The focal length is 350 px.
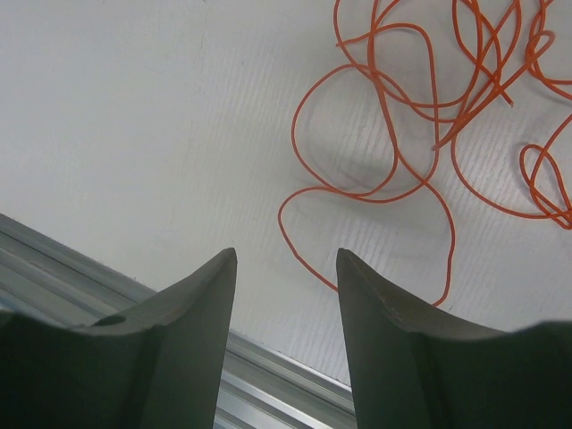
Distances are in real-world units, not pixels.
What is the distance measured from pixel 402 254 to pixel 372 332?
0.14m

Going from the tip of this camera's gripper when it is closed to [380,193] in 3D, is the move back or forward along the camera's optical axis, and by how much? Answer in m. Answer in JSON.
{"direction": "forward", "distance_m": 0.065}

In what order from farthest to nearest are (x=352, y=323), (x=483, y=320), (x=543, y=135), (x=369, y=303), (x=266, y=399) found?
(x=266, y=399) > (x=483, y=320) > (x=543, y=135) > (x=352, y=323) > (x=369, y=303)

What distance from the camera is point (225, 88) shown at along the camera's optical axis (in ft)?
0.77

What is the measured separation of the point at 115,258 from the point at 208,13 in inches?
8.33

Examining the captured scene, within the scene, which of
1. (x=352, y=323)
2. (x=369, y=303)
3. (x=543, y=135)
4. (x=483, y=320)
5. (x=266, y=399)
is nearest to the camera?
(x=369, y=303)

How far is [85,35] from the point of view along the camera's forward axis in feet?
0.88

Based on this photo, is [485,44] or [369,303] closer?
[369,303]

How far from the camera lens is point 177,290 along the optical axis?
0.10 meters

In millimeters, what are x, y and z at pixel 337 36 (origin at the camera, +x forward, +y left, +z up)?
(204, -30, 108)

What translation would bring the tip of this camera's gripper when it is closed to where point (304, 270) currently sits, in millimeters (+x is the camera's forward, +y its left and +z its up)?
(94, -13, -18)

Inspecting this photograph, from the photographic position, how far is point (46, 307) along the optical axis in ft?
1.15

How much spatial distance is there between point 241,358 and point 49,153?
0.25 m

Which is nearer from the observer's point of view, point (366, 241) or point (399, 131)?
point (399, 131)

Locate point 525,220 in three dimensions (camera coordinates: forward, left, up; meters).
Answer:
(0.190, -0.131, -0.001)

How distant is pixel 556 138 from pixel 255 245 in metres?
0.19

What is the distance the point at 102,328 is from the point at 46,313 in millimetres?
363

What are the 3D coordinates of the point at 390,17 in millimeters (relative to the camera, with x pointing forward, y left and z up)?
(193, -58, 113)

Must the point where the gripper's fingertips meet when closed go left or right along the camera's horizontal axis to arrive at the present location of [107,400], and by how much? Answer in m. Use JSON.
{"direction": "left", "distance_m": 0.026}

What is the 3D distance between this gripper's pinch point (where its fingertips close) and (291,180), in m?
0.09

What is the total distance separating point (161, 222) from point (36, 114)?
6.06 inches

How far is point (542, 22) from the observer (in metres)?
0.17

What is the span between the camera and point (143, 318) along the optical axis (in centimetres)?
7.7

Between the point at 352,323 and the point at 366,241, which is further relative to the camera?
the point at 366,241

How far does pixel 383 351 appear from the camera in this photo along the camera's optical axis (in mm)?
76

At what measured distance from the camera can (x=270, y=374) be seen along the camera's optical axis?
279 millimetres

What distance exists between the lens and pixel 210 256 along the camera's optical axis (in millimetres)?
269
